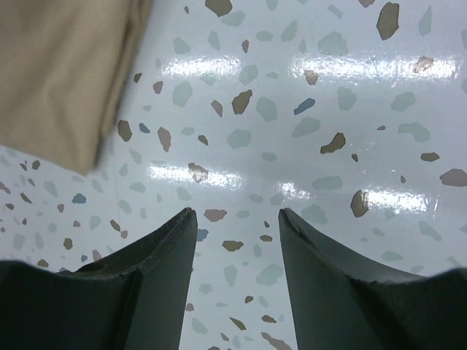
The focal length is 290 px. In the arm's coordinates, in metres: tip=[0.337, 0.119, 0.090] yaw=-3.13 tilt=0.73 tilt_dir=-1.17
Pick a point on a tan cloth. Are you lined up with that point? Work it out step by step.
Tan cloth: at (68, 50)
Spot straight below the gripper: (270, 181)
Gap right in the image ≈ -0.161 m
Gap up in the image ≈ 0.102 m
Image right, in the arm's axes = (cos(yaw), sin(yaw)) = (cos(-3.13), sin(-3.13)) = (-1.000, -0.012)
Image up, in the arm's axes = (-sin(yaw), cos(yaw)) = (0.012, -1.000)
Move = gap right * image right + gap up * image up = -0.161 * (-1.000, -0.012) + 0.102 * (0.012, -1.000) = (0.162, -0.100) m
Goal = tip + move = (0.337, 0.119) + (0.162, -0.100) = (0.499, 0.019) m
Distance to move = sqrt(0.162^2 + (-0.100)^2) = 0.190 m
Lined up (within 0.02 m)? 0.190 >= 0.02, so no
